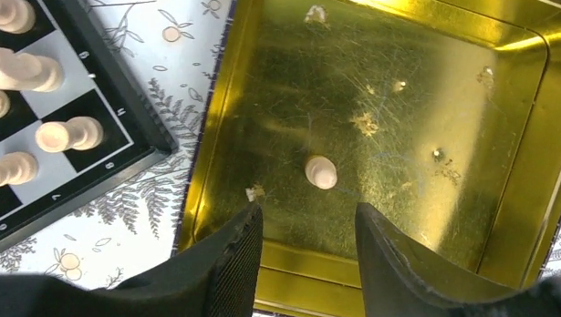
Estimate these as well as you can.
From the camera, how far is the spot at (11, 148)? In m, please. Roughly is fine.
Looks like 0.21 m.
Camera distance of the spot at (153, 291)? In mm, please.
The spot at (153, 291) sits about 67 mm away.
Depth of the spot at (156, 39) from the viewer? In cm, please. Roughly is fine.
About 22 cm.
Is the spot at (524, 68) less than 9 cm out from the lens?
no
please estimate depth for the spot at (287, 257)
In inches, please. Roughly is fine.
9 in from the camera.
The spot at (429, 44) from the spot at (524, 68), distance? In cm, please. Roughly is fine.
It comes to 6 cm.
